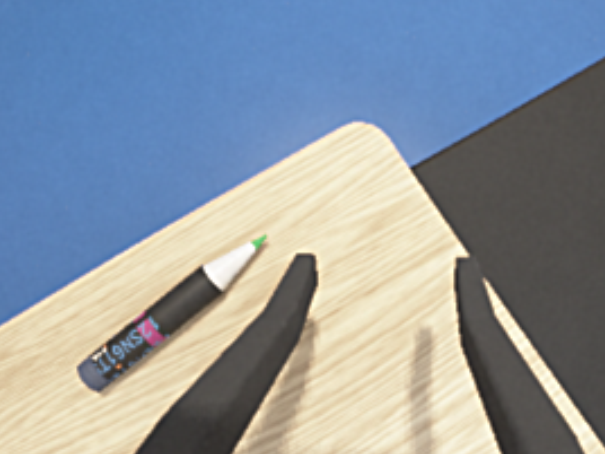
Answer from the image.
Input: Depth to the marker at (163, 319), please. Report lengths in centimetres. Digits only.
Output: 19.9
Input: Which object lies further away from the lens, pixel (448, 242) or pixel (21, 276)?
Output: pixel (21, 276)
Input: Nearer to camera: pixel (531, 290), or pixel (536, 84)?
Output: pixel (531, 290)
